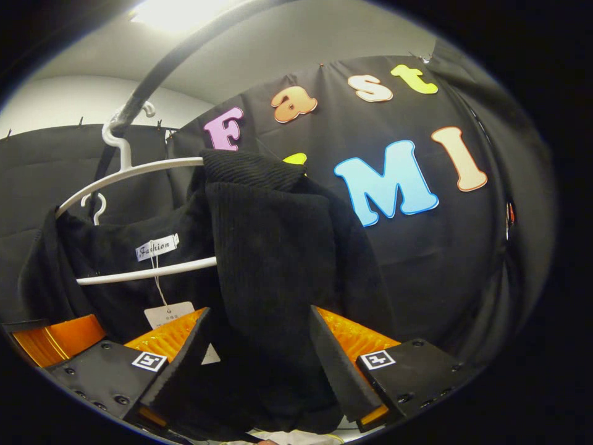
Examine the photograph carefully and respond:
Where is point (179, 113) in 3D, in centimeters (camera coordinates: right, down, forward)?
(-120.5, -139.5, 157.8)

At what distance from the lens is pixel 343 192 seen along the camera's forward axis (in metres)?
0.751

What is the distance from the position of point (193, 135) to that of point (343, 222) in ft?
4.074

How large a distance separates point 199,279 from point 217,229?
0.201ft

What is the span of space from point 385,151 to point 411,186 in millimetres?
180

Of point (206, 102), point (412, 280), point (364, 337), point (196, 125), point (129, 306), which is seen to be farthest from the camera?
point (206, 102)

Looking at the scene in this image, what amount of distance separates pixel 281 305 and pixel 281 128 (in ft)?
2.973

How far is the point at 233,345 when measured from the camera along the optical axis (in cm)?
14.3

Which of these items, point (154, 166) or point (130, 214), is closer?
point (154, 166)

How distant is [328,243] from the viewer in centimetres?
16.1

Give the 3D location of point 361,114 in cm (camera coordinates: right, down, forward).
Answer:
(30.2, -51.9, 70.6)

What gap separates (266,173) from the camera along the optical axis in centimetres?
15.0

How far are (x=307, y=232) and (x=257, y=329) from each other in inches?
3.71

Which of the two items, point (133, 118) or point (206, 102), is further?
point (206, 102)

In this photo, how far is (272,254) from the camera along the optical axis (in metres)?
0.142

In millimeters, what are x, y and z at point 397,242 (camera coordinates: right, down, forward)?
(388, 82, 682)

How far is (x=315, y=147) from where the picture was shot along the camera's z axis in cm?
78.4

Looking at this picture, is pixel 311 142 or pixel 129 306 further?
pixel 311 142

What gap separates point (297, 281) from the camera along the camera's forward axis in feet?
0.479

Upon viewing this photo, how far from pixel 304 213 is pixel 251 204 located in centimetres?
4.1

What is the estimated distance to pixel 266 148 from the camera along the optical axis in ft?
2.841

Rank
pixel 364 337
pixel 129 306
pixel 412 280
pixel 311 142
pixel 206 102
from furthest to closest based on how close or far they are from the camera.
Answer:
pixel 206 102 → pixel 311 142 → pixel 412 280 → pixel 129 306 → pixel 364 337

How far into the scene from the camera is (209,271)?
0.502 ft
